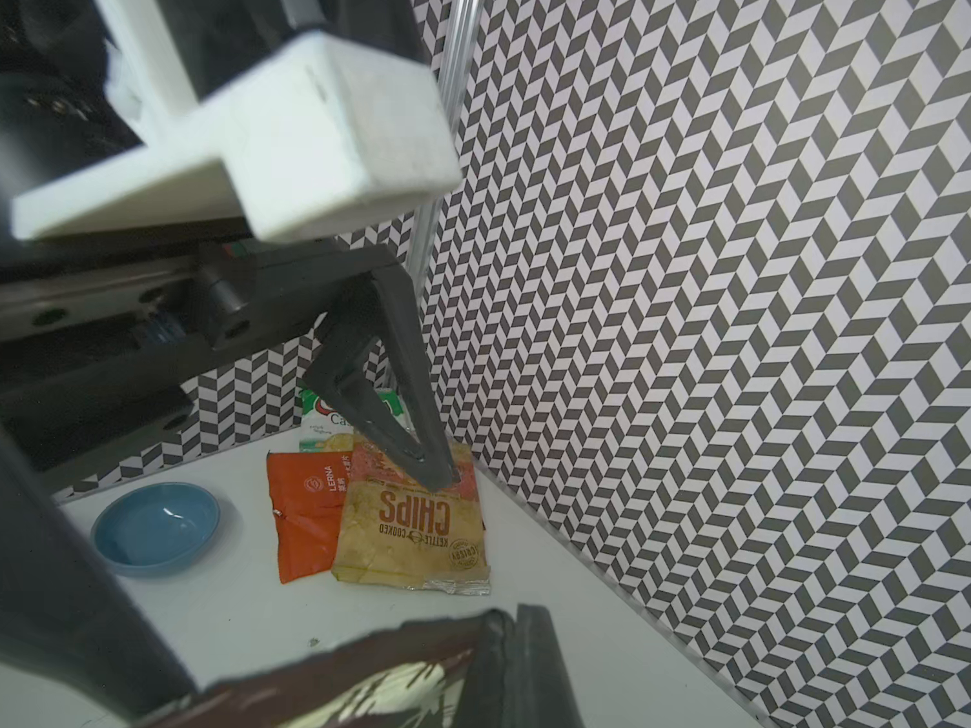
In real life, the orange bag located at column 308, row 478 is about 17.7 centimeters long.
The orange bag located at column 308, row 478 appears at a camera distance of 64.0 centimeters.
